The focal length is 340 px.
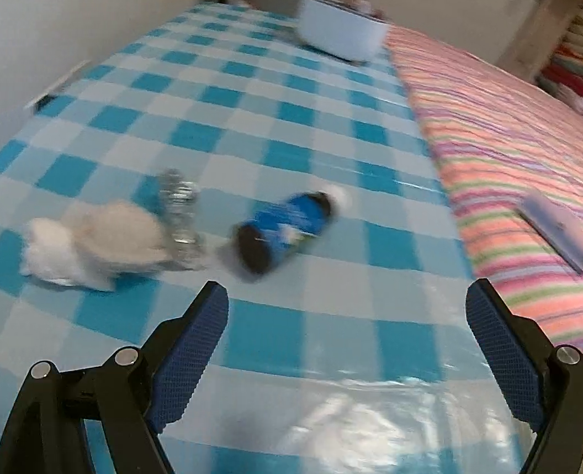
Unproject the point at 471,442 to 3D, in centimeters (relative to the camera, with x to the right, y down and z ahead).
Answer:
(12.7, 16.2, 19.8)

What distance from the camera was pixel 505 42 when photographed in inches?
83.39

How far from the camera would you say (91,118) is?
0.353 m

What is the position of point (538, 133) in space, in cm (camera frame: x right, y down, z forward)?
(66.8, -27.1, 72.0)

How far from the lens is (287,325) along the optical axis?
0.812 feet

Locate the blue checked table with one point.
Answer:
[289,122]

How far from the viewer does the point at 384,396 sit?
0.221 meters

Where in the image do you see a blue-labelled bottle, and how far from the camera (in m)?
(283, 233), 0.253 m

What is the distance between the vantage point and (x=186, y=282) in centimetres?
25.2

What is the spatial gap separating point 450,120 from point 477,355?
51.1cm

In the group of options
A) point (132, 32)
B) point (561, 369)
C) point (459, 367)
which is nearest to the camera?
point (561, 369)

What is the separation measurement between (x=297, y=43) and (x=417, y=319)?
2.175ft

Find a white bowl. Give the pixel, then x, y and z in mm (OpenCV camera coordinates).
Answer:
[341, 26], at (90, -429, 595)

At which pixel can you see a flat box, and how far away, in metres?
(559, 233), 0.356 metres

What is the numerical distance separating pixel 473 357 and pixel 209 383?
0.214 meters

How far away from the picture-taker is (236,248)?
267 millimetres

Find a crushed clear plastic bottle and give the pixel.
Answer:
(181, 219)

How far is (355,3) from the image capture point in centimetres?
56.4

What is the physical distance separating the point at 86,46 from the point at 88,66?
58 millimetres

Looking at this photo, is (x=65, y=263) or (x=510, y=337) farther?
(x=65, y=263)

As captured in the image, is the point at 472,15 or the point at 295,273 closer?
the point at 295,273

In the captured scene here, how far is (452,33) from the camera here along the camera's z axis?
2173mm

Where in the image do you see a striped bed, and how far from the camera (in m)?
[554, 172], 0.553 m
